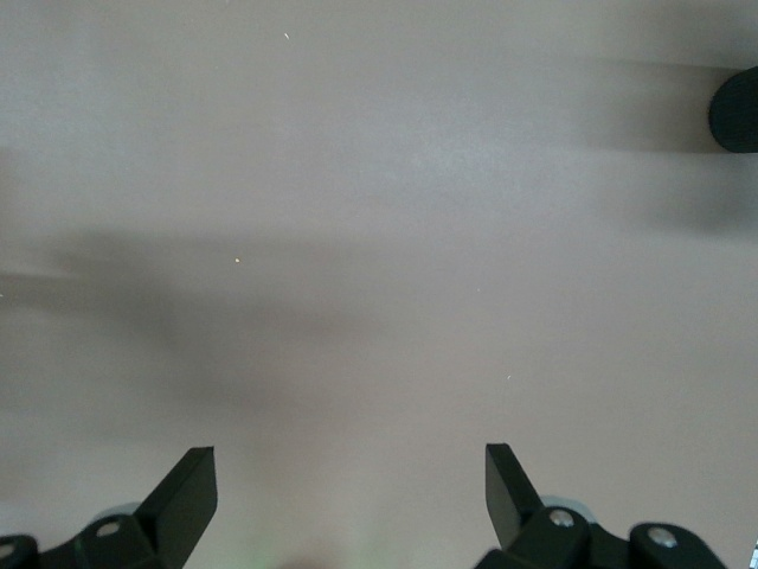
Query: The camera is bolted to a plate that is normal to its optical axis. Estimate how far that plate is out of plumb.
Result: 78°.
